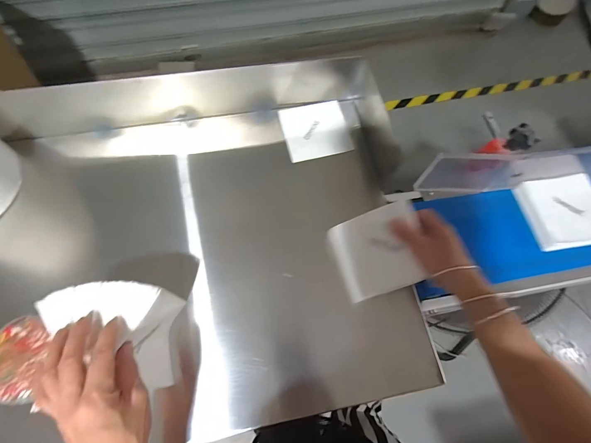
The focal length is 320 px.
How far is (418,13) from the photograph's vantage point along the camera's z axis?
2.005 m

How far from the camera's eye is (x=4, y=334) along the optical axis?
1.135ft

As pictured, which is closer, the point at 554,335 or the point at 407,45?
the point at 554,335

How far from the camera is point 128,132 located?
116.5cm

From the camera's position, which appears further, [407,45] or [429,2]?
[407,45]

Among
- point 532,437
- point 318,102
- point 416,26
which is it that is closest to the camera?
point 532,437

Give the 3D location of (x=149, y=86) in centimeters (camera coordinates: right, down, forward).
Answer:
(-25.8, -23.9, 55.9)

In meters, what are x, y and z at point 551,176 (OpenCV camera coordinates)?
(0.425, -0.075, 0.525)

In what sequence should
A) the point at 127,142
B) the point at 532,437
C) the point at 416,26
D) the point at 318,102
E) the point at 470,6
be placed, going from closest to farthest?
the point at 532,437, the point at 318,102, the point at 127,142, the point at 470,6, the point at 416,26

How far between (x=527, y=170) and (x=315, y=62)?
0.399 m

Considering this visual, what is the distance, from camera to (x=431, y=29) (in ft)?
6.661

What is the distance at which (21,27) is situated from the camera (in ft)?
4.697

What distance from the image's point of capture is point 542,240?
52.4 cm

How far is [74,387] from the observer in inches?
10.78

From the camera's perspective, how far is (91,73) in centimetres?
170.0

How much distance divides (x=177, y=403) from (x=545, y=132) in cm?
196.7

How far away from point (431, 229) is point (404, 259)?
5.7cm

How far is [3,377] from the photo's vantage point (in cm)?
32.8

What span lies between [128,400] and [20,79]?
1.191m

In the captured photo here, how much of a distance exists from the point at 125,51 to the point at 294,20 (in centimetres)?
108.1

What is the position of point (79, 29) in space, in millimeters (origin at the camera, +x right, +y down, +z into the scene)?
(-1075, -954, 1571)

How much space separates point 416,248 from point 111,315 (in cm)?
39.0
